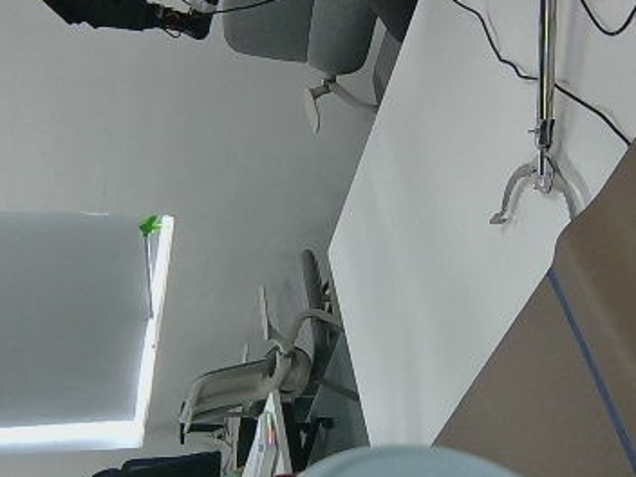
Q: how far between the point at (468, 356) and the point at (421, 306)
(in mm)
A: 174
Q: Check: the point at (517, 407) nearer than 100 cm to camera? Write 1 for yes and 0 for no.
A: 1
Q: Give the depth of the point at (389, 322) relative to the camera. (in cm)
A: 142.2
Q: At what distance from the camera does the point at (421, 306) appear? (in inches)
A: 50.8
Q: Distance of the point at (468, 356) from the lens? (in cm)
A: 113.2
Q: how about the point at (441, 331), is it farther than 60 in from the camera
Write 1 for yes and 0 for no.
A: 0
